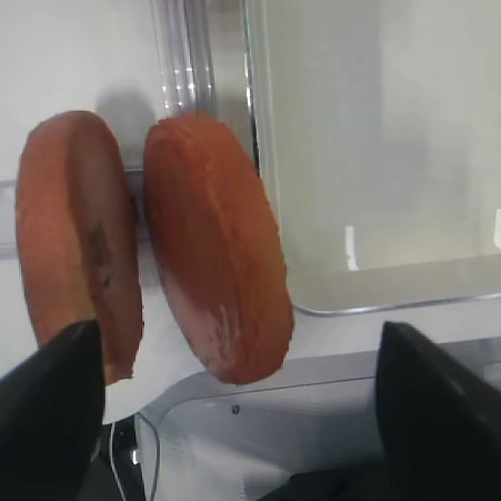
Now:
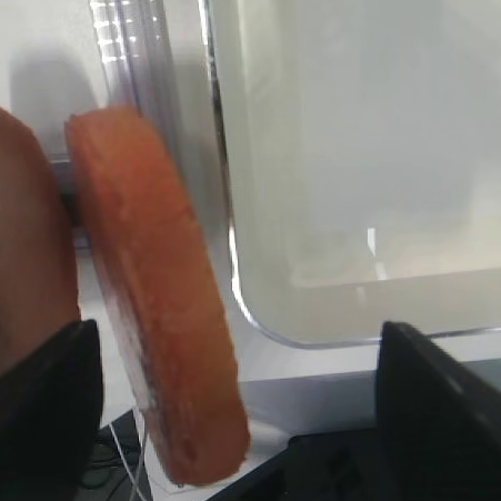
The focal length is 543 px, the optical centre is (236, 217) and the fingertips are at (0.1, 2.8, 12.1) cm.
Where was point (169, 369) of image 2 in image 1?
[243, 262]
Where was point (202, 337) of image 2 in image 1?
[264, 243]
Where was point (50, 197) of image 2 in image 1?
[126, 192]
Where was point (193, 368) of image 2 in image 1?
[258, 263]
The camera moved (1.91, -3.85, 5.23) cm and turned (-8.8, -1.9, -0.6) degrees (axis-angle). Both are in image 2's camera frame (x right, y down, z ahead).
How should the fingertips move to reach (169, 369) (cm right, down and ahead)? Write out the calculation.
In image 1: (243, 262)
Lens distortion: small
Corrected for the turn = (243, 262) rotated by (8.8, 1.9, 0.6) degrees = (261, 179)
Disparity in y = 179 - 369 = -190 px
Pixels from centre = 179 - 217 = -38 px
Depth = (focal length * move down - pixels from centre * move ahead) / disparity = (543 * (-3.85) - (-38) * 5.23) / (-190) = (-2090.55 - (-198.74)) / (-190) = -1891.81 / (-190) = 10.0 cm
Right of the camera = (x - centre x) * depth / focal length = (169 - 236) * 10.0 / 543 = -1.2 cm
Down from the camera = (y - centre y) * depth / focal length = (369 - 217) * 10.0 / 543 = 2.8 cm
Offset = (right, down, depth) - fingertips = (-1.2, 2.8, 10.0) - (0.1, 2.8, 12.1) = (-1.3, 0.0, -2.1) cm
Between the fingers? yes
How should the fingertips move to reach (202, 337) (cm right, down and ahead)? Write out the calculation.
In image 1: (264, 243)
Lens distortion: small
Corrected for the turn = (264, 243) rotated by (8.8, 1.9, 0.6) degrees = (282, 160)
Disparity in y = 160 - 337 = -177 px
Pixels from centre = 160 - 217 = -57 px
Depth = (focal length * move down - pixels from centre * move ahead) / disparity = (543 * (-3.85) - (-57) * 5.23) / (-177) = (-2090.55 - (-298.11)) / (-177) = -1792.44 / (-177) = 10.1 cm
Right of the camera = (x - centre x) * depth / focal length = (202 - 236) * 10.1 / 543 = -0.6 cm
Down from the camera = (y - centre y) * depth / focal length = (337 - 217) * 10.1 / 543 = 2.2 cm
Offset = (right, down, depth) - fingertips = (-0.6, 2.2, 10.1) - (0.1, 2.8, 12.1) = (-0.7, -0.6, -2.0) cm
Between the fingers? maybe
